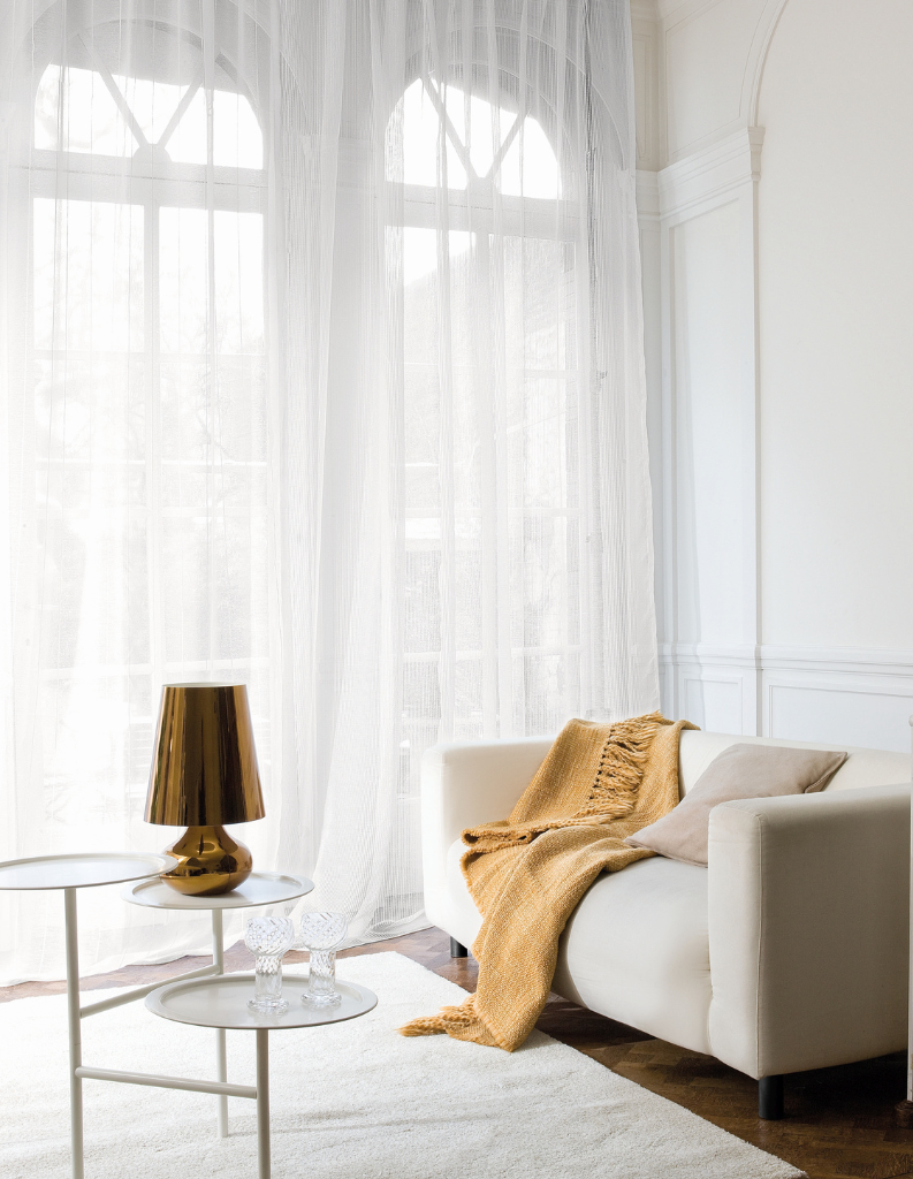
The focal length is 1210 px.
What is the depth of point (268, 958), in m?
1.938
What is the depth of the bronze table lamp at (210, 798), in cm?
215.0
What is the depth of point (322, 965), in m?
1.948
